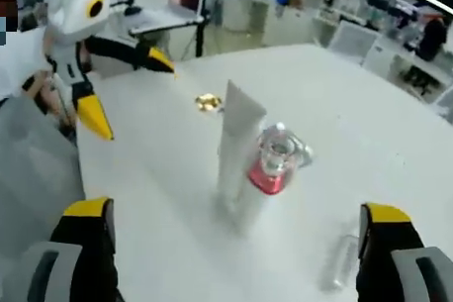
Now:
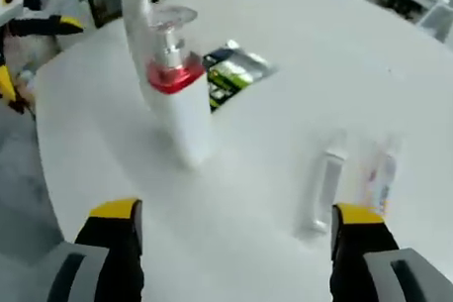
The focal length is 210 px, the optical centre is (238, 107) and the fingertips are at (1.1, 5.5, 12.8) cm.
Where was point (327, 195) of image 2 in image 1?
[347, 267]
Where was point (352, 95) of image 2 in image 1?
[371, 186]
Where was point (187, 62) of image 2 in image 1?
[283, 174]
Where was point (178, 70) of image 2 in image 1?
[277, 179]
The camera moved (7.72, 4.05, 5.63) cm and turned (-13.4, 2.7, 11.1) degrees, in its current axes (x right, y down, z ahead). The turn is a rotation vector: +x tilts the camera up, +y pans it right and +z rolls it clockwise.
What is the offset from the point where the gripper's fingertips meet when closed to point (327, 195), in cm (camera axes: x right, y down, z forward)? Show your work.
In image 1: (347, 267)
Lens distortion: too large to triangulate
Depth ≈ 20.1 cm
Right of the camera ≈ 9.8 cm
Down from the camera ≈ 9.7 cm
From the fingertips = (right, down, depth) - fingertips = (9.8, 9.7, 20.1) - (1.1, 5.5, 12.8) = (8.7, 4.2, 7.3) cm
Between the fingers? no
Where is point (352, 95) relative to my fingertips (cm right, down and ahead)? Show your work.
In image 1: (371, 186)
Lens distortion: too large to triangulate
Depth ≈ 31.1 cm
Right of the camera ≈ 19.0 cm
Down from the camera ≈ -2.0 cm
From the fingertips = (right, down, depth) - fingertips = (19.0, -2.0, 31.1) - (1.1, 5.5, 12.8) = (17.9, -7.5, 18.3) cm
Between the fingers? no
